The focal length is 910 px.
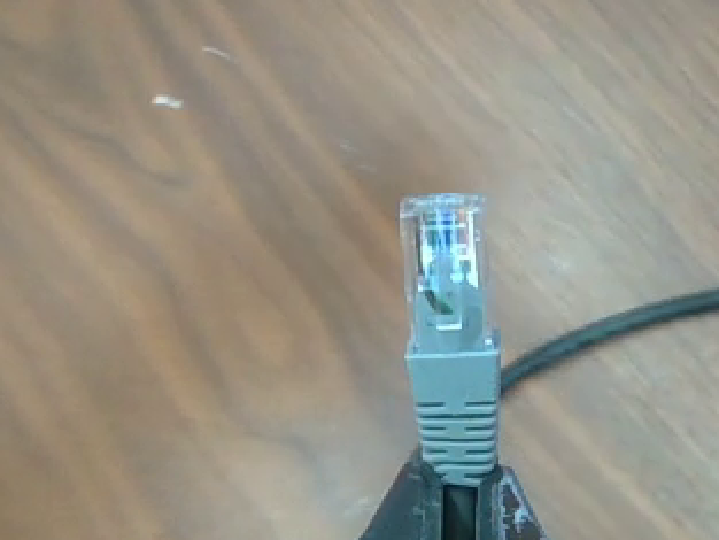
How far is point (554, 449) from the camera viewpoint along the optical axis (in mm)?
281

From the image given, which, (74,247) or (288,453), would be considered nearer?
(288,453)

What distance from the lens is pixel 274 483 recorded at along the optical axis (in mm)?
307

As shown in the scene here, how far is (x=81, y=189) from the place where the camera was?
362 millimetres

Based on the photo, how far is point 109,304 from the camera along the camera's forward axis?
0.34m

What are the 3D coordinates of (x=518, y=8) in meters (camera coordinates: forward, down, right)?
(0.324, -0.091, 0.056)

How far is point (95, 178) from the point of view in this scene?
0.36 m

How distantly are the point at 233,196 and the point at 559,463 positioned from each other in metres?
0.15

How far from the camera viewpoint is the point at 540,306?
29.4cm

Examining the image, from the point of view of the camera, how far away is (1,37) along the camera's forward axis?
392 millimetres

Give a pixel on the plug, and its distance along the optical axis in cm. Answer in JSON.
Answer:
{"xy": [451, 327], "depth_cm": 12.3}

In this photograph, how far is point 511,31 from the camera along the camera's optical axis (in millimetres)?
323

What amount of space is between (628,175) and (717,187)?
29mm

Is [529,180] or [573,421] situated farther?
[529,180]

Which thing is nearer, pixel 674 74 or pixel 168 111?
pixel 674 74

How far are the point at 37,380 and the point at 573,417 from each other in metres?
0.20

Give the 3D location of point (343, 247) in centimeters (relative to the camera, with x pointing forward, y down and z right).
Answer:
(32.2, -0.7, -0.5)
